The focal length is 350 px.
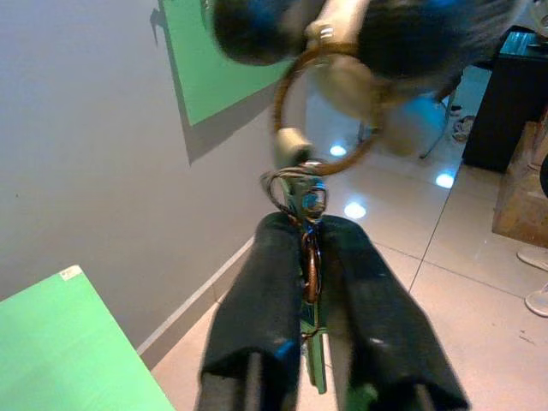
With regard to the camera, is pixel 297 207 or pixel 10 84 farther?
pixel 10 84

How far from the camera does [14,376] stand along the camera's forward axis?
423mm

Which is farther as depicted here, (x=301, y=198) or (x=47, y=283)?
(x=47, y=283)

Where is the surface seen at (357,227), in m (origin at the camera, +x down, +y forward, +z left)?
(0.005, 0.087, -0.020)

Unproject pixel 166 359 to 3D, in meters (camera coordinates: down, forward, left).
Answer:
(0.418, 0.957, 0.302)

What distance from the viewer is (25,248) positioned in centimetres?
56.1

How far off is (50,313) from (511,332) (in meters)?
1.184

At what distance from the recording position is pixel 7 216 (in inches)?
20.67

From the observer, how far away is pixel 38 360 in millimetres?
437

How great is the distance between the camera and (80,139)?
1.908ft

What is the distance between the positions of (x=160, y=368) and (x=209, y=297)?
0.757 feet

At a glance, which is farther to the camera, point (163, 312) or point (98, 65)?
point (163, 312)

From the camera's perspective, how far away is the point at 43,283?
1.756 feet

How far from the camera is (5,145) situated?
0.495 m

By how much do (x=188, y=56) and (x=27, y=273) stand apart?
1.621 ft

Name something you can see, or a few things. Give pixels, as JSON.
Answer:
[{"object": "brown key ring", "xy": [329, 108]}]

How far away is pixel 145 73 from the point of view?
25.17 inches

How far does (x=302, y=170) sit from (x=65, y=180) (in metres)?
0.617
